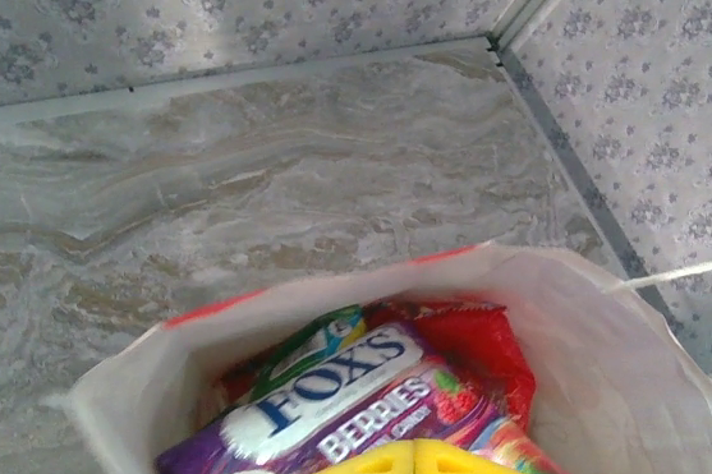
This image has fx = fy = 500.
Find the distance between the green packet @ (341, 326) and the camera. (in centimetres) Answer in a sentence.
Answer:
The green packet @ (341, 326) lies at roughly 22.8 centimetres from the camera.
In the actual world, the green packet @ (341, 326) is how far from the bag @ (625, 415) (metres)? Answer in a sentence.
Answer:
The distance separating the green packet @ (341, 326) and the bag @ (625, 415) is roughly 0.137 metres.
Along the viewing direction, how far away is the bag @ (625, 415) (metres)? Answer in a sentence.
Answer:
The depth of the bag @ (625, 415) is 0.230 metres.
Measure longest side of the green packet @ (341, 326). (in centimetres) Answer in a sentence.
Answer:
At full length, the green packet @ (341, 326) measures close to 5.6 centimetres.
